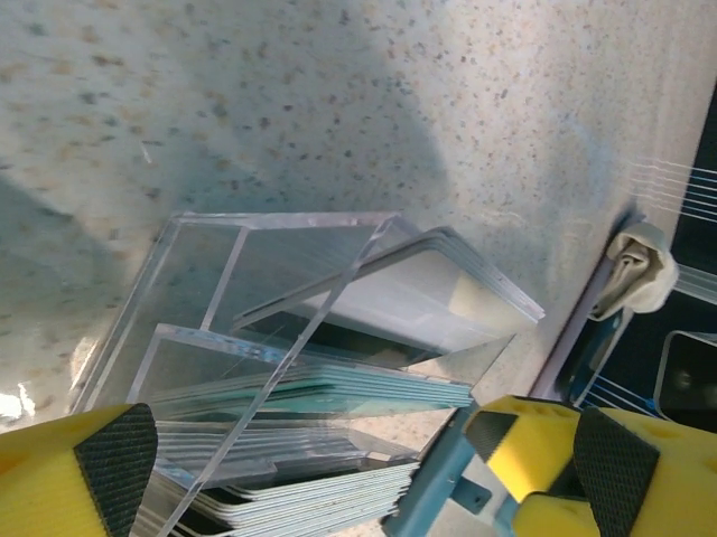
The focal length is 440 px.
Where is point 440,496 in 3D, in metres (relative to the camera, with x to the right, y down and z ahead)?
(0.064, 0.177, 0.335)

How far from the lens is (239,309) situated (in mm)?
132

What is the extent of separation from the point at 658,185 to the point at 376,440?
19.66 inches

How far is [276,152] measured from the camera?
0.434ft

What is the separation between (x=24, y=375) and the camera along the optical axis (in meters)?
0.11

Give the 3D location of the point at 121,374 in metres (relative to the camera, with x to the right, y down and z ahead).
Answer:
(-0.066, 0.030, 0.120)

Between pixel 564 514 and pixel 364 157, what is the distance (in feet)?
0.46

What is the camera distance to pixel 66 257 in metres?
0.10

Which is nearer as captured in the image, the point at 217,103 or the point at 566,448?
the point at 217,103

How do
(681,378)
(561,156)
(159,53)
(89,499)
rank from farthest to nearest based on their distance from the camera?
(561,156) → (681,378) → (159,53) → (89,499)

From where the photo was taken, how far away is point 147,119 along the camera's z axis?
0.10 m

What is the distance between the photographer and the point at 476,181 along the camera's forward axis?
0.22 metres

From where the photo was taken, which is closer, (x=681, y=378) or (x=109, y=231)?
(x=109, y=231)

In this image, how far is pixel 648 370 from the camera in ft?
2.65

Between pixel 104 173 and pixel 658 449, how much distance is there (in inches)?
4.86

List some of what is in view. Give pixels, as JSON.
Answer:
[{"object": "box", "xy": [269, 336]}]

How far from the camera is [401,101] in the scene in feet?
0.53

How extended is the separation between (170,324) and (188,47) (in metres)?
0.07
